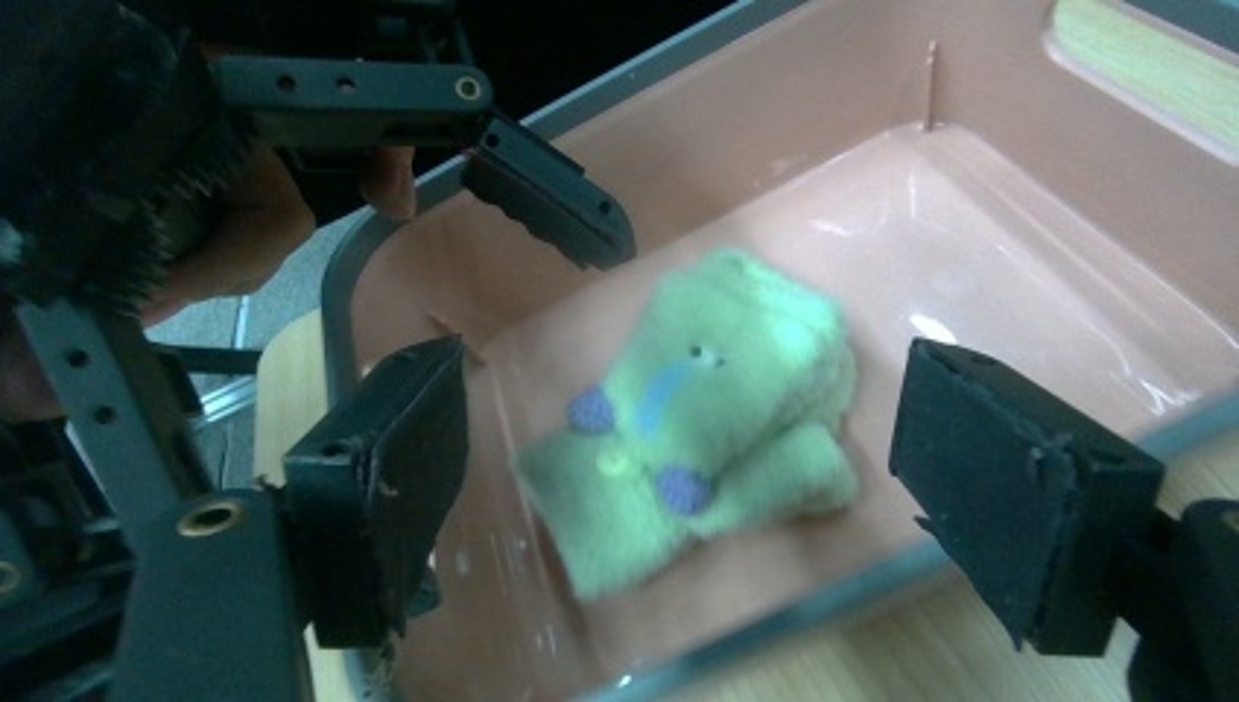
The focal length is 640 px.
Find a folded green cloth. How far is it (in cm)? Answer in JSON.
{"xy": [696, 422], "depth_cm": 19.5}
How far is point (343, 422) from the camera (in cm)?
7.3
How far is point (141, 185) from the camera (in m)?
0.111
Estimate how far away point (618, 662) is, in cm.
20.8
